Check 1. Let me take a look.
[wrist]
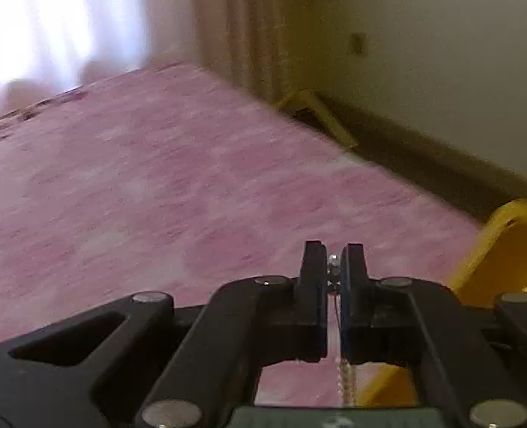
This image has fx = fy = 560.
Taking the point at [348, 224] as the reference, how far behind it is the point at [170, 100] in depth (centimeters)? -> approximately 44.7 centimetres
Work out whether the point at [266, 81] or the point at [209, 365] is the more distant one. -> the point at [266, 81]
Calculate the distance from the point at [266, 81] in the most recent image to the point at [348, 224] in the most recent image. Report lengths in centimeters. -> approximately 158.9 centimetres
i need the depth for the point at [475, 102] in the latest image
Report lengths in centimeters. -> approximately 167.3 centimetres
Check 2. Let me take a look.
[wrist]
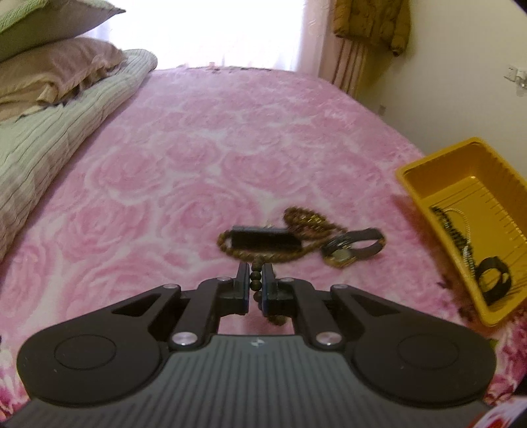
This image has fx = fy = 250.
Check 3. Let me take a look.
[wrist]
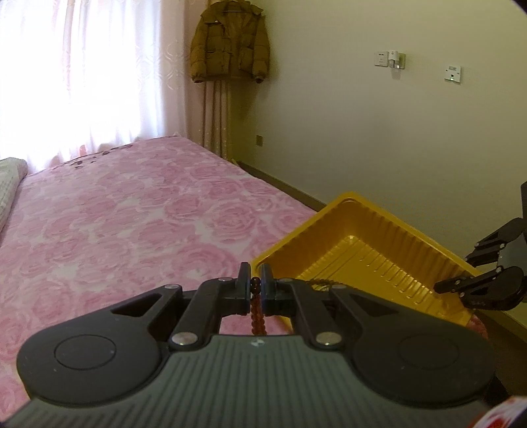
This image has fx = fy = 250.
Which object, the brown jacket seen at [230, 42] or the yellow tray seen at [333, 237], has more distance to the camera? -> the brown jacket
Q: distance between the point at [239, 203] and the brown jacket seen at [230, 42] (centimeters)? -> approximately 155.1 centimetres
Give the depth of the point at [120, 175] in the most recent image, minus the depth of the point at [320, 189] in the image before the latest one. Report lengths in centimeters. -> 44.3 centimetres
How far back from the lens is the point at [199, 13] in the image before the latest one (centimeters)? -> approximately 131.8 centimetres
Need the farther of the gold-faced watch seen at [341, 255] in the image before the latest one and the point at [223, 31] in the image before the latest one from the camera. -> the point at [223, 31] in the image before the latest one
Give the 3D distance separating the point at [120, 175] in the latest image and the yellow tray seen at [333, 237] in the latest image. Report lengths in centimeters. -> approximately 78.0 centimetres
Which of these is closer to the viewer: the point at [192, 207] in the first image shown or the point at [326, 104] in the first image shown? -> the point at [192, 207] in the first image shown
